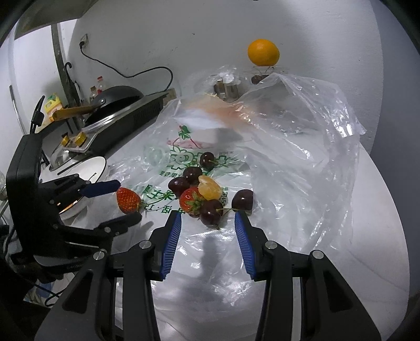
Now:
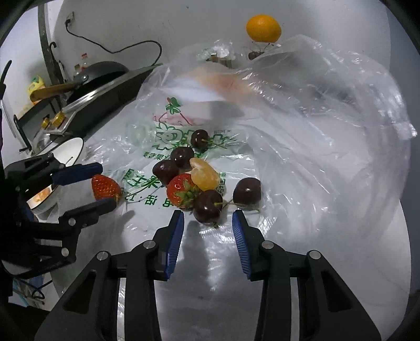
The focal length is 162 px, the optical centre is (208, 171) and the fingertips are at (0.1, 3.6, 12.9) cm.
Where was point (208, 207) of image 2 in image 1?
[211, 212]
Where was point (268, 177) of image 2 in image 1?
[260, 188]
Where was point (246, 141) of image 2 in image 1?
[245, 160]
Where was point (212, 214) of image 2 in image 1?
[215, 218]
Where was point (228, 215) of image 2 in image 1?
[228, 220]
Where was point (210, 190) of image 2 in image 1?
[213, 200]
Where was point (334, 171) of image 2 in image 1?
[313, 178]
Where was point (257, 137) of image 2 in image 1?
[253, 156]
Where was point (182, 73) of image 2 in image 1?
[191, 105]
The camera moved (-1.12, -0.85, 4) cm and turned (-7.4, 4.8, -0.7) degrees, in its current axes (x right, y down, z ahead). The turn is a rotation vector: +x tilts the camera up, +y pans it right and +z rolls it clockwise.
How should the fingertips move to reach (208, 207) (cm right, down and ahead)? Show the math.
Match in image 1: (211, 212)
Lens distortion: small
Corrected for the turn = (211, 212) rotated by (7.4, -4.8, 0.7) degrees = (197, 190)
Parallax in y = 190 − 207 = -17 px
Pixels from centre = 190 − 171 = 19 px
Depth = (focal length × move down − pixels from centre × move ahead) ÷ parallax = (162 × (-0.85) − 19 × 4) ÷ (-17) = (-137.7 − 76) ÷ (-17) = -213.7 ÷ (-17) = 12.6 cm
Right of the camera = (x − centre x) × depth ÷ focal length = (208 − 208) × 12.6 ÷ 162 = 0.0 cm
Down from the camera = (y − centre y) × depth ÷ focal length = (207 − 171) × 12.6 ÷ 162 = 2.8 cm
From the fingertips = (right, down, depth) − fingertips = (0.0, 2.8, 12.6) − (0.1, 3.6, 12.9) = (-0.1, -0.8, -0.3) cm
If I closed now, would that point be between the fingertips? yes
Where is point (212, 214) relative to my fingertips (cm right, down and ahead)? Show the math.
Match in image 1: (215, 218)
Lens distortion: small
Corrected for the turn = (215, 218) rotated by (7.4, -4.8, 0.7) degrees = (201, 196)
Parallax in y = 196 − 214 = -18 px
Pixels from centre = 196 − 171 = 25 px
Depth = (focal length × move down − pixels from centre × move ahead) ÷ parallax = (162 × (-0.85) − 25 × 4) ÷ (-18) = (-137.7 − 100) ÷ (-18) = -237.7 ÷ (-18) = 13.2 cm
Right of the camera = (x − centre x) × depth ÷ focal length = (212 − 208) × 13.2 ÷ 162 = 0.3 cm
Down from the camera = (y − centre y) × depth ÷ focal length = (214 − 171) × 13.2 ÷ 162 = 3.5 cm
From the fingertips = (right, down, depth) − fingertips = (0.3, 3.5, 13.2) − (0.1, 3.6, 12.9) = (0.2, -0.1, 0.3) cm
If I closed now, would that point be between the fingertips? yes
